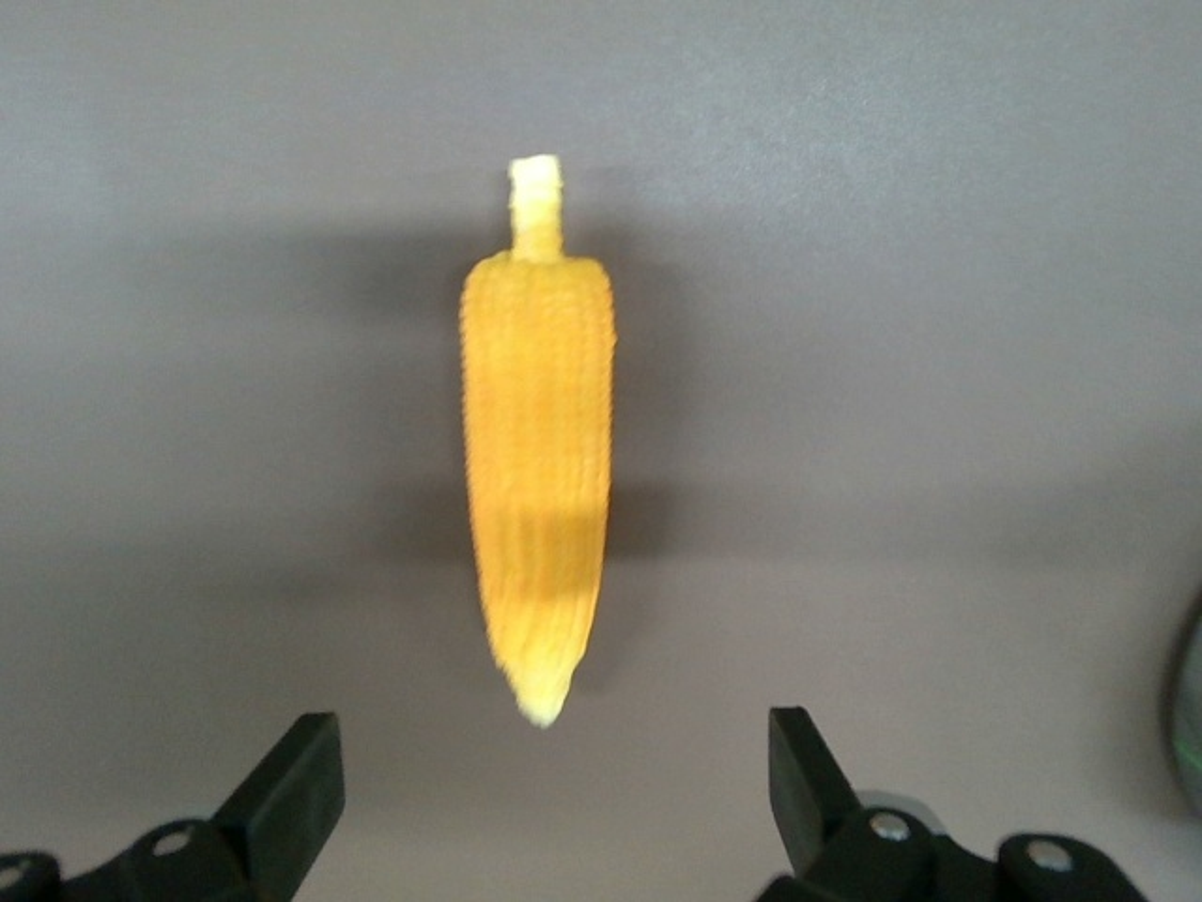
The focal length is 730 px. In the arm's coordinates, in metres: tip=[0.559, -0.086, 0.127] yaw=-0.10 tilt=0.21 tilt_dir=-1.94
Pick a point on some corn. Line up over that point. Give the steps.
Corn: pixel (536, 311)
Where the gripper would land: (585, 554)
Error right in the picture ≈ -0.013 m
Error up in the picture ≈ 0.081 m
Picture right, in the arm's axes = (cos(yaw), sin(yaw)) = (cos(-0.10), sin(-0.10)) = (0.995, -0.100)
Picture up, in the arm's axes = (-sin(yaw), cos(yaw)) = (0.100, 0.995)
Move = error right * picture right + error up * picture up = -0.013 * (0.995, -0.100) + 0.081 * (0.100, 0.995) = (-0.005, 0.082) m
Target = tip + move = (0.559, -0.086) + (-0.005, 0.082) = (0.554, -0.004) m
Distance to move = sqrt((-0.005)^2 + 0.082^2) = 0.082 m
Lined up already (within 0.02 m)? 0.082 >= 0.02, so no
